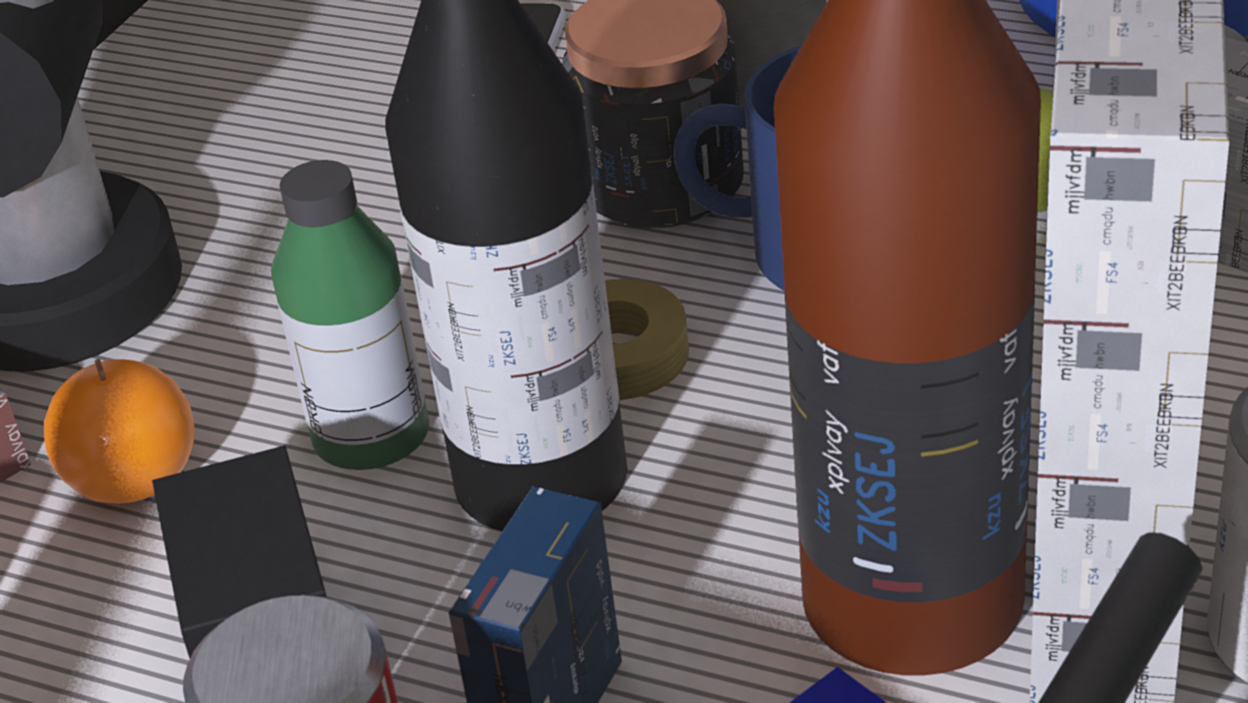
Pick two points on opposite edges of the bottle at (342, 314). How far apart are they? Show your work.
Physical size ≈ 5.2 cm
Opposite edges: (283, 327), (405, 301)
Size in pixels = √((405 − 283)² + (327 − 301)²) = 125 px
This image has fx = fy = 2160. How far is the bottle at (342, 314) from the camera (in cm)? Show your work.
Distance = focal length × physical size ÷ size in pixels = 2160 × 5.2 ÷ 125 = 89.9 cm
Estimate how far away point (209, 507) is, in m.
0.834
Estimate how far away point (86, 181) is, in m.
1.023
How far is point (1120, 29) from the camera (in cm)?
66.8
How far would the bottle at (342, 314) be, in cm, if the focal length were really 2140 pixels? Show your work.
Distance = focal length × physical size ÷ size in pixels = 2140 × 5.2 ÷ 125 = 89.0 cm
